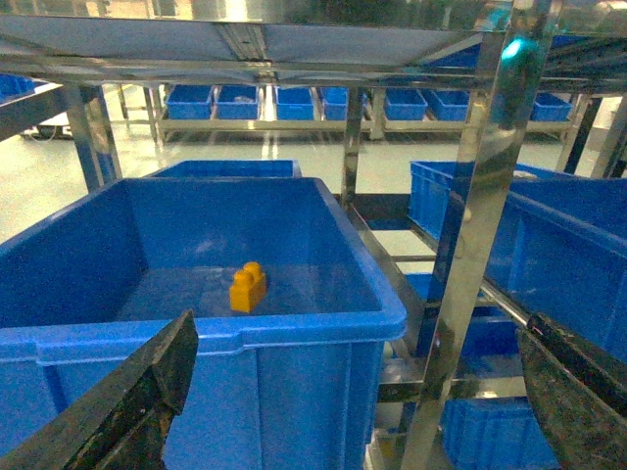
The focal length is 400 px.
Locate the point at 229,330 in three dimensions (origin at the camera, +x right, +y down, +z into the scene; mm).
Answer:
(-58, 54, 248)

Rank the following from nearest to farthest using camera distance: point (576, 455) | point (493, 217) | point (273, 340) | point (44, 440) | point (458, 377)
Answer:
point (44, 440), point (576, 455), point (273, 340), point (493, 217), point (458, 377)

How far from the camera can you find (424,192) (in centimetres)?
103.4

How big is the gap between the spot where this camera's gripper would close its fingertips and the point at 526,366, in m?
0.045

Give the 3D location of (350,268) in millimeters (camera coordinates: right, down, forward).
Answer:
(28, 23, 386)

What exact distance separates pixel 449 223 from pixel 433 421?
28.8 centimetres

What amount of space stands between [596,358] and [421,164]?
1.115 m

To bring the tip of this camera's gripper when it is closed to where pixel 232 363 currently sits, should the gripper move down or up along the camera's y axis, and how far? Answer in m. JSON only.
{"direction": "down", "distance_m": 0.056}

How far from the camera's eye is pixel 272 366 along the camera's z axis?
0.270 metres

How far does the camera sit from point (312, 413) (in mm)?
297

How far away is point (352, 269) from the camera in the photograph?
37.6 cm

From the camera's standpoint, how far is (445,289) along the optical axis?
1.311ft

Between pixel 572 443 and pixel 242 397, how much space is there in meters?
0.228

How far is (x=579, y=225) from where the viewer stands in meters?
0.484

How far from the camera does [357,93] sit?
99.2 centimetres

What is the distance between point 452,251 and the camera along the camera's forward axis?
0.381 meters

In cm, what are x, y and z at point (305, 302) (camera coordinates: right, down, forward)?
(-2.6, 9.0, 62.1)

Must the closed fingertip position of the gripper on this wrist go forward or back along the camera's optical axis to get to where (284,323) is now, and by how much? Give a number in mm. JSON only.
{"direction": "forward", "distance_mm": 157}

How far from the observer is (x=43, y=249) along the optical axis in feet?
1.393

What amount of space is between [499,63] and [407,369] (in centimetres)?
35.2

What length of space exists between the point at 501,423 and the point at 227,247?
2.051ft

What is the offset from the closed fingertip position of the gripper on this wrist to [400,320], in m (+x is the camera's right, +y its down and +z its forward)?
(0.044, 0.029, 0.168)

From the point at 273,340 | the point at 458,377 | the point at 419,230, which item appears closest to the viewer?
the point at 273,340

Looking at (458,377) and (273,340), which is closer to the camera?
(273,340)

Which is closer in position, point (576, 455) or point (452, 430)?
point (576, 455)

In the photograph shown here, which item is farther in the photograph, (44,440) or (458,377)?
(458,377)

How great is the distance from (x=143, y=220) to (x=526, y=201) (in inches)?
24.77
